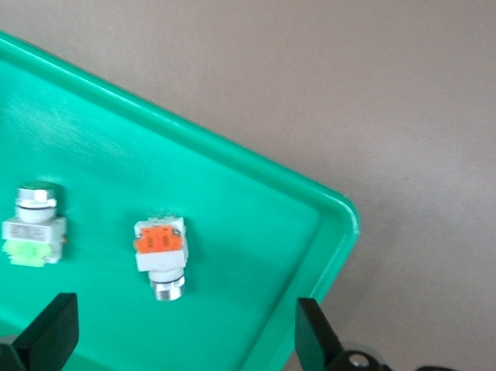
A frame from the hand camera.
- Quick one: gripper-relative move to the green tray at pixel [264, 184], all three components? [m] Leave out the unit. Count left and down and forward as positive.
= [-0.054, -0.045, 0.141]
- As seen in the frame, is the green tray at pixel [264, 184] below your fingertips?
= no
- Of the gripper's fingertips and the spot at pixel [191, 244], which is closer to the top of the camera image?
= the spot at pixel [191, 244]
